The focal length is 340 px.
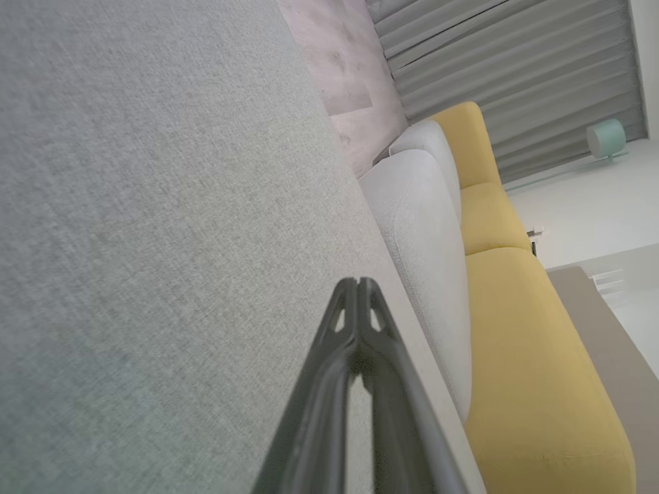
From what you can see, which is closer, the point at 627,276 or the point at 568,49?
the point at 627,276

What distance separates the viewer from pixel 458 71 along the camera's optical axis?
3097mm

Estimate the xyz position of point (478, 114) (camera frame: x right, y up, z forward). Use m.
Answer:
(1.175, 1.048, 2.585)

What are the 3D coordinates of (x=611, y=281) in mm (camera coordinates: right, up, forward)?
(1459, -177, 1591)

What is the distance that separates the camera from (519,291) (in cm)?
121.4

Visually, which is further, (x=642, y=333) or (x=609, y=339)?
(x=642, y=333)

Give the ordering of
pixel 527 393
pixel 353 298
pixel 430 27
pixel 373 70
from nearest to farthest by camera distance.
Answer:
pixel 353 298, pixel 527 393, pixel 373 70, pixel 430 27

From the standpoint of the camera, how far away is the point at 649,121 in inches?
107.05

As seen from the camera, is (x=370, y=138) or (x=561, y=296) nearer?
(x=561, y=296)

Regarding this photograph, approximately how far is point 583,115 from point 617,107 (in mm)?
279

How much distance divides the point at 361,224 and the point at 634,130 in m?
3.86

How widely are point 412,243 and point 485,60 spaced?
3154 millimetres

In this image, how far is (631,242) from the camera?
1622 mm

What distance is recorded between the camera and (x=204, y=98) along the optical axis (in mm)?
191

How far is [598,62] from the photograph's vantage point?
2.73 m

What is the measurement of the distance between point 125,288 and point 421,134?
1949 millimetres

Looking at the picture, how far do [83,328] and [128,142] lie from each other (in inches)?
3.02

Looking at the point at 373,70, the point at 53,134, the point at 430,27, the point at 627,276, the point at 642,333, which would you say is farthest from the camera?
the point at 430,27

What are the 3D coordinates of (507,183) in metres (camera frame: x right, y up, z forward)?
(1.835, 0.658, 3.342)

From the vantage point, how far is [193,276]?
150mm

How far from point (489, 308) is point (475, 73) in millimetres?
2735

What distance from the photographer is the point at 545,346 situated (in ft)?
3.05

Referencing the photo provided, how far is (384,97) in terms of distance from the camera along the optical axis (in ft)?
8.70
